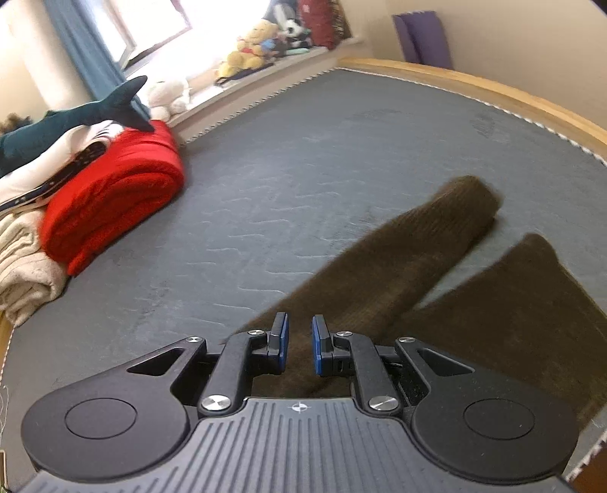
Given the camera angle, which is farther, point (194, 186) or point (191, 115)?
point (191, 115)

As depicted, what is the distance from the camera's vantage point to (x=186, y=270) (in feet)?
1.928

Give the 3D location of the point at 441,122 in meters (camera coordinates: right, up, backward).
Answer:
(0.356, 0.343, -0.606)

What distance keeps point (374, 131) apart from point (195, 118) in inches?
37.64

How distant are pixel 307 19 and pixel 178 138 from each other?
94.9 centimetres

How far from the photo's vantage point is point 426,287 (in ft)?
1.120

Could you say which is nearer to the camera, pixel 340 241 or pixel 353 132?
pixel 340 241

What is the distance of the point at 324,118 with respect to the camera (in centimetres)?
84.2

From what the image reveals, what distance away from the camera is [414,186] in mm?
492

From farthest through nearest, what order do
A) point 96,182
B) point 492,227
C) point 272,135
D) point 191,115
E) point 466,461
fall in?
point 191,115
point 272,135
point 96,182
point 492,227
point 466,461

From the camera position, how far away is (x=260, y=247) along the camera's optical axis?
1.769ft

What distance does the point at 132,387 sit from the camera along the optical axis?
57 millimetres

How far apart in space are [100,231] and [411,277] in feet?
3.219

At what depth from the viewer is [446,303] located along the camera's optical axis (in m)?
0.318

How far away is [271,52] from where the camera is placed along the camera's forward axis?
4.083ft

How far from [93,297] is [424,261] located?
2.897 ft

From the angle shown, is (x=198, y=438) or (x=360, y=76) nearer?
(x=198, y=438)

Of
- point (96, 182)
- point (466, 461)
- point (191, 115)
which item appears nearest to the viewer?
point (466, 461)

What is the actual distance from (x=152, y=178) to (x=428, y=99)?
896 millimetres

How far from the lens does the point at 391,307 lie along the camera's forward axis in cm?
31.9

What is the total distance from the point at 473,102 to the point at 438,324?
704 millimetres

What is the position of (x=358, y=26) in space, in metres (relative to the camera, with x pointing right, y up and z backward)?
(0.300, 1.245, -1.134)

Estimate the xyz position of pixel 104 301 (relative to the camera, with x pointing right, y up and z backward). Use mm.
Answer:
(-558, -127, -647)
